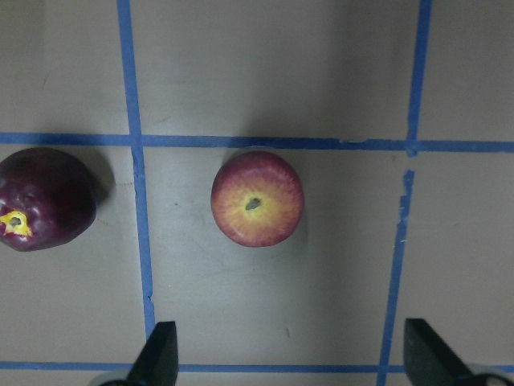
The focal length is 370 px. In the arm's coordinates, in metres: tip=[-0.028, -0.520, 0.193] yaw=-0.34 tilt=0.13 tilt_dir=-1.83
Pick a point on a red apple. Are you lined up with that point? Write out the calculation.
Red apple: pixel (258, 192)
Spot straight below the gripper: (274, 231)
Gap right in the image ≈ -0.012 m
Gap up in the image ≈ 0.030 m
Image right, in the arm's axes = (cos(yaw), sin(yaw)) = (cos(-0.34), sin(-0.34)) = (0.943, -0.333)
Image up, in the arm's axes = (-sin(yaw), cos(yaw)) = (0.333, 0.943)
Move = gap right × image right + gap up × image up = -0.012 × (0.943, -0.333) + 0.030 × (0.333, 0.943) = (-0.001, 0.032) m
New position = tip + move = (-0.028, -0.520) + (-0.001, 0.032) = (-0.029, -0.488) m
Distance to move = √((-0.001)² + 0.032²) = 0.032 m
Lined up (within 0.02 m)? 0.032 ≥ 0.02, so no
